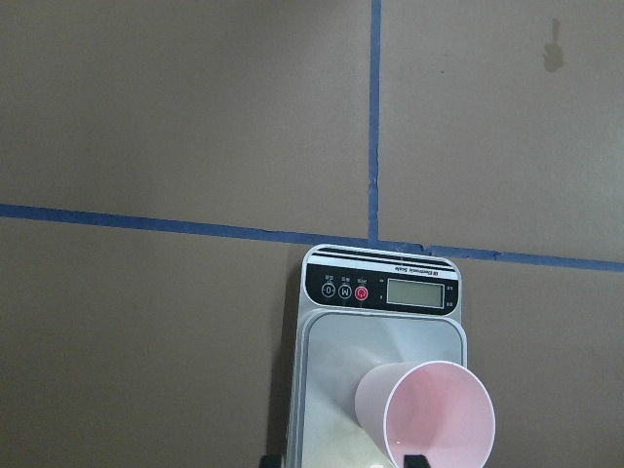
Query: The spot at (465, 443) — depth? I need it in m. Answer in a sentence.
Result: Measured from the camera, the spot at (465, 443) is 0.308 metres away.
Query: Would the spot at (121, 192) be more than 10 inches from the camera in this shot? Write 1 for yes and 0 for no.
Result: 1
